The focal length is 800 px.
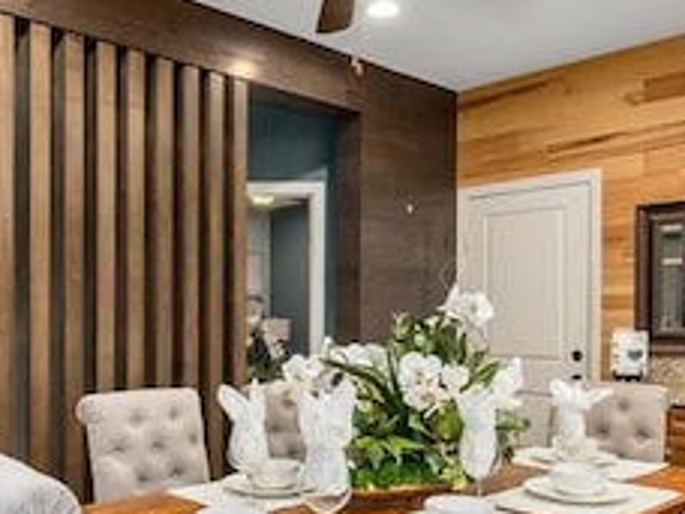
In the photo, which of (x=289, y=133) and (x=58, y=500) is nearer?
(x=58, y=500)

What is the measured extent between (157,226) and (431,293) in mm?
1948

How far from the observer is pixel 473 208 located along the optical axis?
16.2 ft

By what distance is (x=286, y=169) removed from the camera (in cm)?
517

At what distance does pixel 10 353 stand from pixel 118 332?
53 centimetres

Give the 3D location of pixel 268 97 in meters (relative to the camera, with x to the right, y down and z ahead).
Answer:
(-0.39, -0.79, 4.15)

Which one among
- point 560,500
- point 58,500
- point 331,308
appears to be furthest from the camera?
point 331,308

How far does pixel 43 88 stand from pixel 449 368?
2028 mm

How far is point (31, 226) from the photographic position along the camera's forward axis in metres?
3.03

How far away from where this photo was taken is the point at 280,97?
164 inches

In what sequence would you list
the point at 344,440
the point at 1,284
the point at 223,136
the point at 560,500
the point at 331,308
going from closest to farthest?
the point at 344,440
the point at 560,500
the point at 1,284
the point at 223,136
the point at 331,308

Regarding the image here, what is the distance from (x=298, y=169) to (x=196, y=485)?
115 inches

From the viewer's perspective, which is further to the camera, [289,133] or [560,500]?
[289,133]

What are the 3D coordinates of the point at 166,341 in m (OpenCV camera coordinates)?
(-0.79, 0.38, 3.49)

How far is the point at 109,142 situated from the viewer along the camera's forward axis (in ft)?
10.8

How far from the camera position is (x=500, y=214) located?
4.79 m

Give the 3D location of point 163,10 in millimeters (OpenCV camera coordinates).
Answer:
(-793, -1059, 3555)

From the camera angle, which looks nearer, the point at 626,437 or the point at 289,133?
the point at 626,437

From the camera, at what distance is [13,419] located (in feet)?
9.70

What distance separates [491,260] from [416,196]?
0.58 metres

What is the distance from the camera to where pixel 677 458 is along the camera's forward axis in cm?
357

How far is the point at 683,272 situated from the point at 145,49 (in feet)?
9.22

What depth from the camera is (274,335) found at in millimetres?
6181
